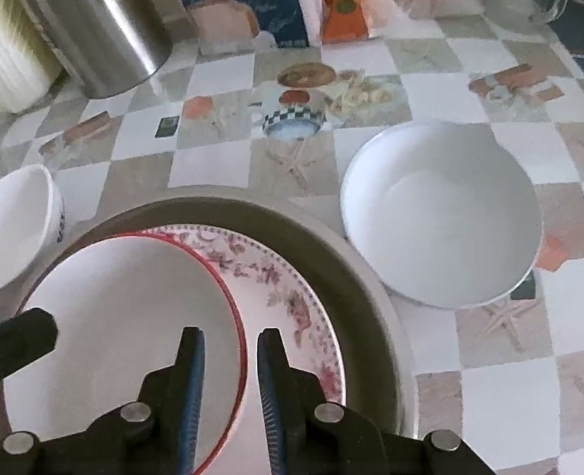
> Give the pixel coordinates of the pink floral plate.
293,297
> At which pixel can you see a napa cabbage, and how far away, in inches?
There isn't a napa cabbage in this view.
> Which lies at a shorter distance from the camera: the red-rimmed white plate seen at 117,297 or the spot at 462,10?
The red-rimmed white plate seen at 117,297.
> How far does the spot at 41,445 lie from the point of view of this shot (inches)?
2.3 inches.
> I'm trying to figure out how much farther back the spot at 390,113 is than the wide grey plate seen at 368,297. Any idea (inches)?
5.0 inches.
> How far away from the viewer does the spot at 226,276 sit (inches)?
8.1 inches.
